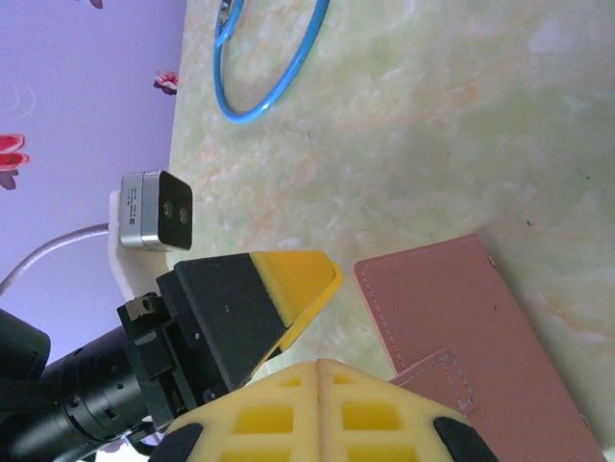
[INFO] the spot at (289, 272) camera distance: 0.162 m
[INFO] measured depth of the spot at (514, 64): 0.188 m
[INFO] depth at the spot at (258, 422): 0.073 m
